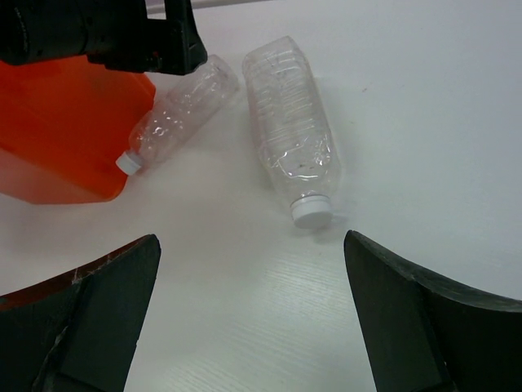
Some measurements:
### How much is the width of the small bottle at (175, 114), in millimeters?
68 mm

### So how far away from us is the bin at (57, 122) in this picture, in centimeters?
39 cm

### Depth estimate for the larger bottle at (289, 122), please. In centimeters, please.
33 cm

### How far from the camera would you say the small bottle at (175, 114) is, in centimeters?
45 cm

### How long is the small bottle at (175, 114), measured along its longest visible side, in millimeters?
212 mm

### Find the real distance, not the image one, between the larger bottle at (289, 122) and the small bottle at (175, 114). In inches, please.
8 in

